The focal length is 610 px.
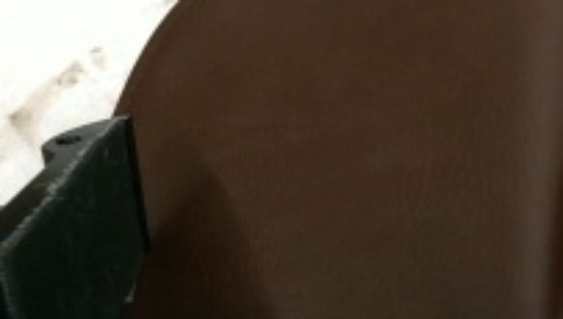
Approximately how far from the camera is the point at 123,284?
9.7 cm

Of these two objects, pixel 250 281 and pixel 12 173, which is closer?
pixel 250 281

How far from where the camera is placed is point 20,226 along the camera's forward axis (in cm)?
7.0

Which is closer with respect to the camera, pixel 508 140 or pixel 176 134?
pixel 508 140

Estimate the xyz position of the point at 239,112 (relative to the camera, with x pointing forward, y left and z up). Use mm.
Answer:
(134, 9, 10)

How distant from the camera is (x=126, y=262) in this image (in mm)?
99

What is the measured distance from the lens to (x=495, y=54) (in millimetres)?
120

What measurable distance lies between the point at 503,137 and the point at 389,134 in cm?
2.1

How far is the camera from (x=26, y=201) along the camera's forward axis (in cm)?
7.7

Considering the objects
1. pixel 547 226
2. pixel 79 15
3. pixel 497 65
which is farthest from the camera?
pixel 79 15

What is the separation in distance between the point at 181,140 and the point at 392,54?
0.050 metres

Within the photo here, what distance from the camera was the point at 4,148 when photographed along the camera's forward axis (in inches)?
6.38

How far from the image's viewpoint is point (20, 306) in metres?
0.067

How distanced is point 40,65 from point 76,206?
10.6cm

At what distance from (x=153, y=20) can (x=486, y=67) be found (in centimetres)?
9.4

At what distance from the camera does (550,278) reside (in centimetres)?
9.3

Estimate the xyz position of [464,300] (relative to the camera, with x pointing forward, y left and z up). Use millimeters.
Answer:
(95, -30, -23)

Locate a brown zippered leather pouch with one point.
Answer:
(356, 226)
